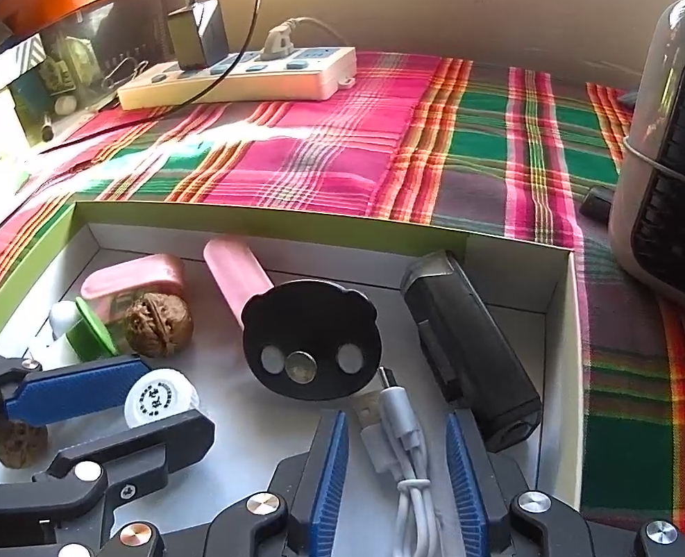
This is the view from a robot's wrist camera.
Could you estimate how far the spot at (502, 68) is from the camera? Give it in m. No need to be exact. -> 0.36 meters
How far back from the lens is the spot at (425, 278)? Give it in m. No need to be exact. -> 0.14 meters
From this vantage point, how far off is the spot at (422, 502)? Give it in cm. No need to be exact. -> 11 centimeters
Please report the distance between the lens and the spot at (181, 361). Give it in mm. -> 161 millimeters
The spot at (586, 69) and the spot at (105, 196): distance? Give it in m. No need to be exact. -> 0.48 meters
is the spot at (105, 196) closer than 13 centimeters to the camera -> No
